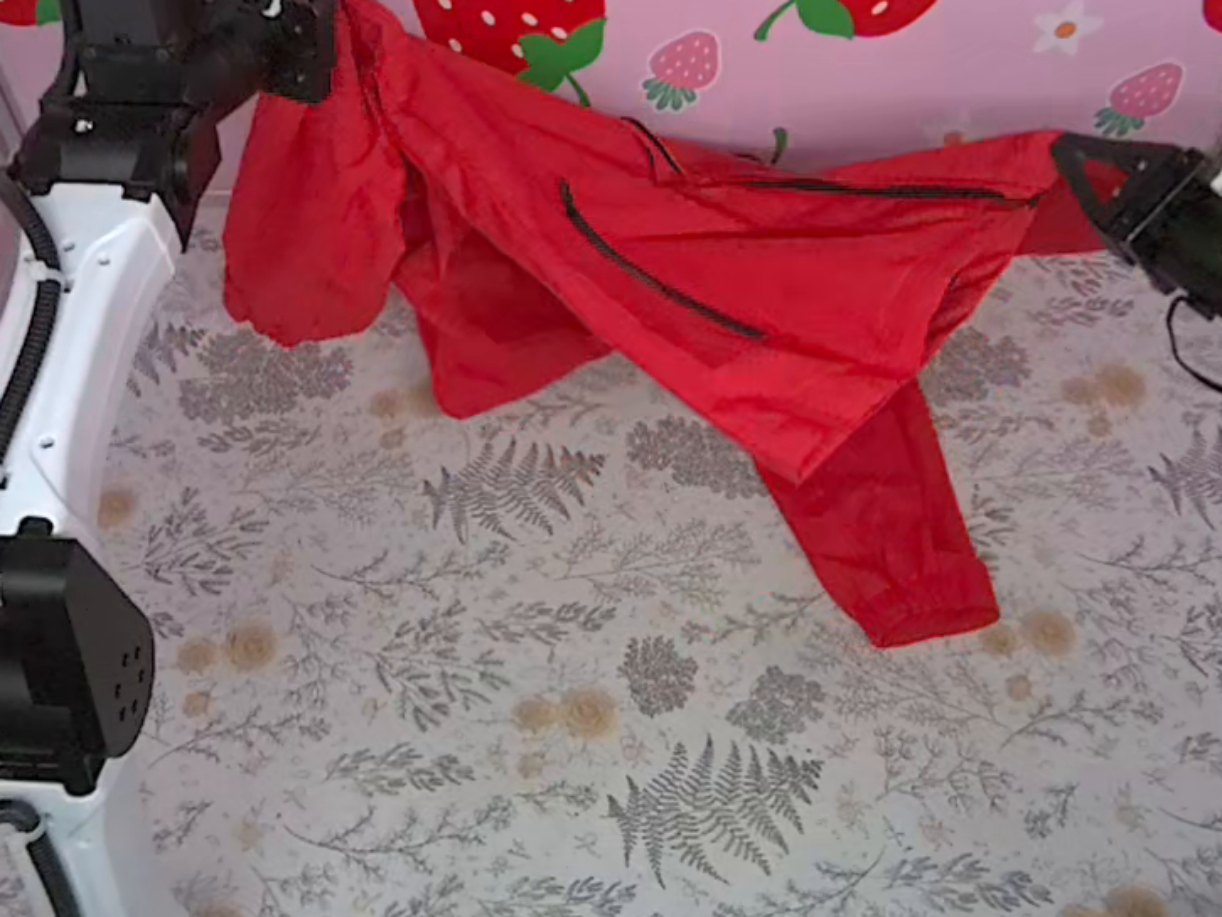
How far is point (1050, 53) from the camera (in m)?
1.150
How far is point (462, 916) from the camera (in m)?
0.816
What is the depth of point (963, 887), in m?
0.827
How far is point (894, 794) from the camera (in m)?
0.868
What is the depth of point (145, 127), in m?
0.599
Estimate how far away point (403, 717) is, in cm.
90.0
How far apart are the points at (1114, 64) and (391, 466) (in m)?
0.764
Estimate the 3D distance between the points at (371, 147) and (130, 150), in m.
0.233
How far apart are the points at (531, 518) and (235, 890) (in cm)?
34.3
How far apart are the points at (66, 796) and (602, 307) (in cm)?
36.3
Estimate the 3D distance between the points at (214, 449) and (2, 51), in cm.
41.9
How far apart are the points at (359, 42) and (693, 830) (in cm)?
58.5
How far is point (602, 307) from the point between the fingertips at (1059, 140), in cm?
31.9
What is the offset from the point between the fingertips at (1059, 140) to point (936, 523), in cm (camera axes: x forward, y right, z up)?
18.4, -2.2, -27.3
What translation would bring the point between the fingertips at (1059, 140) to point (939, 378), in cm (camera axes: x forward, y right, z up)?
32.0, 2.2, -16.7
